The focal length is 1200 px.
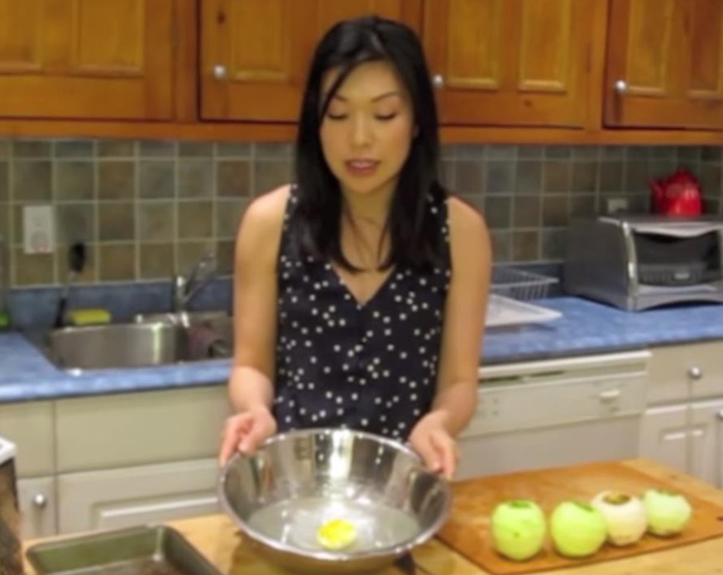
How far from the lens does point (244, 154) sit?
3047 mm

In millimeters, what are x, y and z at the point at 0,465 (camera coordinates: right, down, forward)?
(-413, 204, 1365)

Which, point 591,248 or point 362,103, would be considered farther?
point 591,248

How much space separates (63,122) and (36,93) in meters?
0.08

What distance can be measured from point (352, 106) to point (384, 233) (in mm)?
244

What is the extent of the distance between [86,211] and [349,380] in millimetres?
1213

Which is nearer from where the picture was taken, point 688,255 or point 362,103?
point 362,103

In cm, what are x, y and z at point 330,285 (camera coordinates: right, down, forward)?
(-5, 0, 190)

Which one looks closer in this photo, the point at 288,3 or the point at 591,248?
the point at 288,3

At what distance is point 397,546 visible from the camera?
1408 mm

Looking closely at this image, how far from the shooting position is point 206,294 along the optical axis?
3.04 m

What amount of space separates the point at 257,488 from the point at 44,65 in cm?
128

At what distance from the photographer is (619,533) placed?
154 cm

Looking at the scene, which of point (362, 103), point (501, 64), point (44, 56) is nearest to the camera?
point (362, 103)

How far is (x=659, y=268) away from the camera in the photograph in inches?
129

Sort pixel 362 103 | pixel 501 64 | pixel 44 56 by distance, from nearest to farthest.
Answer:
pixel 362 103
pixel 44 56
pixel 501 64

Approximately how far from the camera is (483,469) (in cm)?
278

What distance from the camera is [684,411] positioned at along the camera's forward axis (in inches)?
120

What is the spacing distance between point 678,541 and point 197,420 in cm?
117

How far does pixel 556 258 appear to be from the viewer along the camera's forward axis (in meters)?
3.53

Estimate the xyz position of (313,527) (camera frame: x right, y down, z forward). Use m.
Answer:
(-0.06, 0.31, 1.52)

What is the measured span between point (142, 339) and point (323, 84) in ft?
4.24

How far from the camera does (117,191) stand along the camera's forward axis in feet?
9.57
